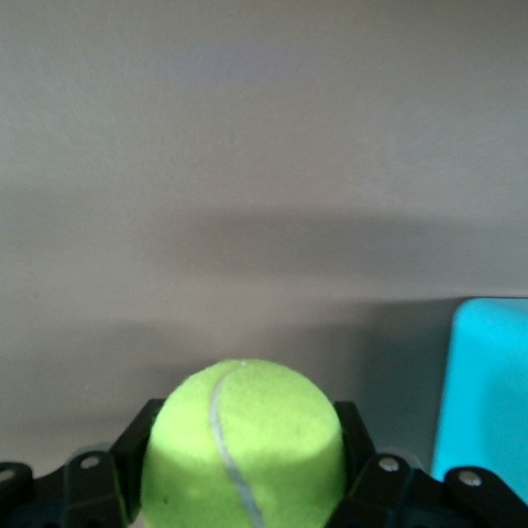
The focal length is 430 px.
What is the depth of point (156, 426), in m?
0.126
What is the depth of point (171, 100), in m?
0.175
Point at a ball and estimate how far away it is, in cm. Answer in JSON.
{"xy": [244, 444], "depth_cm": 11.5}
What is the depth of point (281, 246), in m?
0.194
